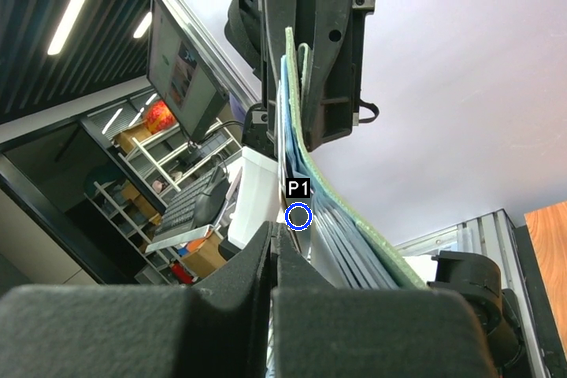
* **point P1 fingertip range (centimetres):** 1.9
